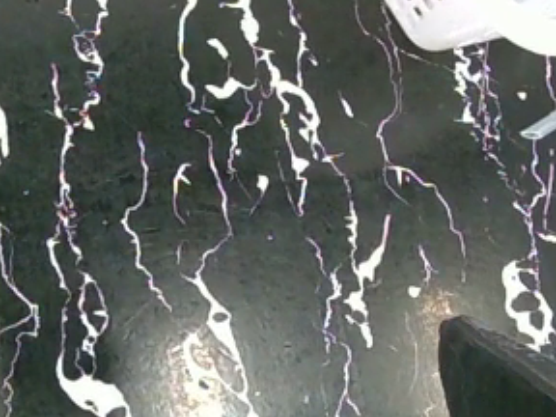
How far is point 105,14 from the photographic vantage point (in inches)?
13.58

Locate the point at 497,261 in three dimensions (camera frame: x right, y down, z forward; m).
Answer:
(0.110, 0.027, 0.385)

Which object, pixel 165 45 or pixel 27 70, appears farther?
pixel 165 45

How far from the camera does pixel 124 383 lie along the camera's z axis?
316 millimetres

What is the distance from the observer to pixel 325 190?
363 millimetres

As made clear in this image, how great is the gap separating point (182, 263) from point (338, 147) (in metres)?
0.097

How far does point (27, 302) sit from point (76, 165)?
0.207ft

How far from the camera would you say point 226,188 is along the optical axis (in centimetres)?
34.7

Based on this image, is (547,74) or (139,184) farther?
(547,74)

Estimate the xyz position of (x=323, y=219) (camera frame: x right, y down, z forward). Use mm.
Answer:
(21, 5, 359)

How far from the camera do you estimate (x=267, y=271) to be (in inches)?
13.61

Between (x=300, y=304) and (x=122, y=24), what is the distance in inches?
6.02

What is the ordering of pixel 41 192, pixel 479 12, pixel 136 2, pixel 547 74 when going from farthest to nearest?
pixel 547 74
pixel 136 2
pixel 41 192
pixel 479 12

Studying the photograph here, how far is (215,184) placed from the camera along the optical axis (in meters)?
0.346

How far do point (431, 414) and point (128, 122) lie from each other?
0.644ft

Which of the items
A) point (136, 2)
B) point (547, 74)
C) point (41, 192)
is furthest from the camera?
point (547, 74)

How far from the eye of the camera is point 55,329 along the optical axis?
311 millimetres

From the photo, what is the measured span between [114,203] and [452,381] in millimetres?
216

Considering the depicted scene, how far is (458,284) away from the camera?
0.375m

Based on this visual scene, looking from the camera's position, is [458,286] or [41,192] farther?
[458,286]

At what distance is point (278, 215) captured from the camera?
353 millimetres

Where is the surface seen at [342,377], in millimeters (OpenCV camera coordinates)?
(29, 78, 347)

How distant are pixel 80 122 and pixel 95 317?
8.7cm
